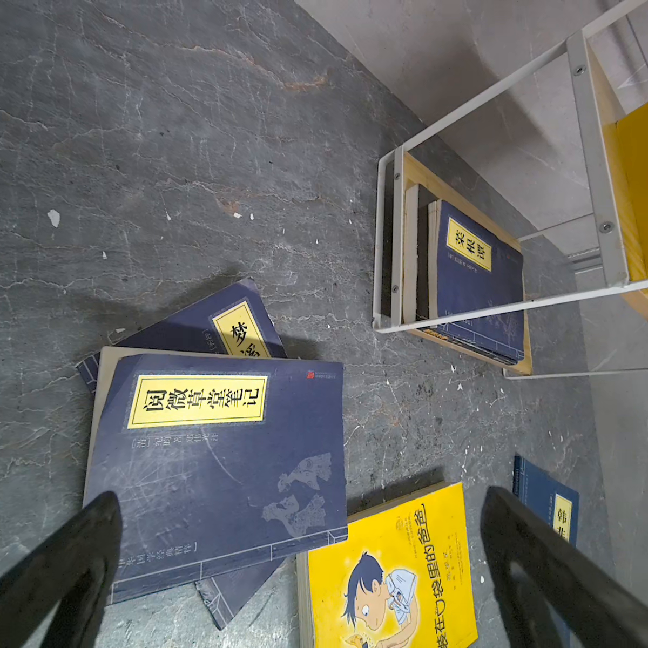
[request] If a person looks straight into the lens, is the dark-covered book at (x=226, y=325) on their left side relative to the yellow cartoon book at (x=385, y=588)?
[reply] no
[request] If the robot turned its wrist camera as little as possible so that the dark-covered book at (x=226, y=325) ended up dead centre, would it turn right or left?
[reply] left
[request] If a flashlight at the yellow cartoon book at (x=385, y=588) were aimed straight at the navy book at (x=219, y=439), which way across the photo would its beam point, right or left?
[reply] left
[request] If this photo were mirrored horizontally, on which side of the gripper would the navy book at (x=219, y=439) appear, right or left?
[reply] right
